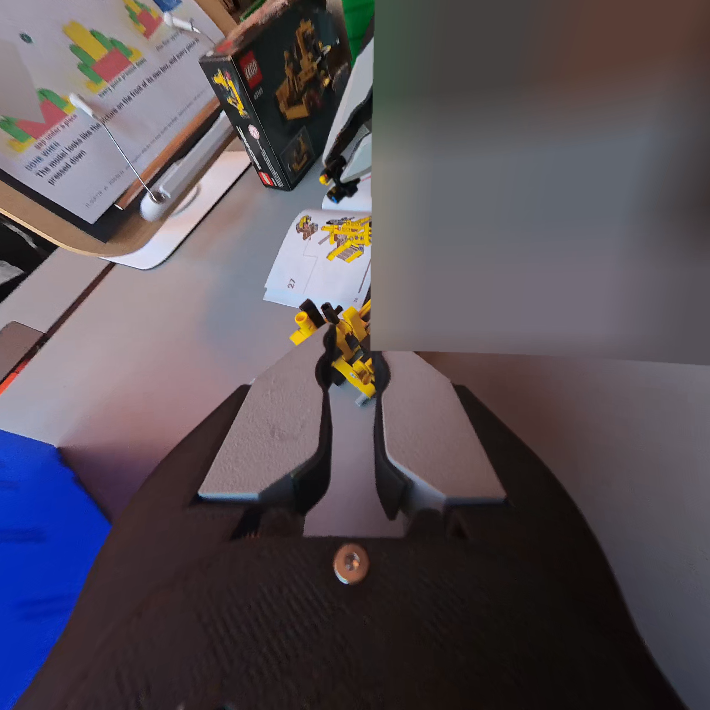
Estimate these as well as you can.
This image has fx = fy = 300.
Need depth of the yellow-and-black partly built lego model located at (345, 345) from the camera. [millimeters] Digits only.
190
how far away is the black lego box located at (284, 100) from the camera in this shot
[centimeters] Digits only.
30.2
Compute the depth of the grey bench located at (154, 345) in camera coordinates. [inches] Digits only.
11.2
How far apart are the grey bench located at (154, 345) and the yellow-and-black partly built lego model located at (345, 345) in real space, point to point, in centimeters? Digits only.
21.0
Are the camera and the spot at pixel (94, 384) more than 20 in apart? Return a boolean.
False
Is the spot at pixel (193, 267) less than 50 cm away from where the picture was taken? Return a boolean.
True
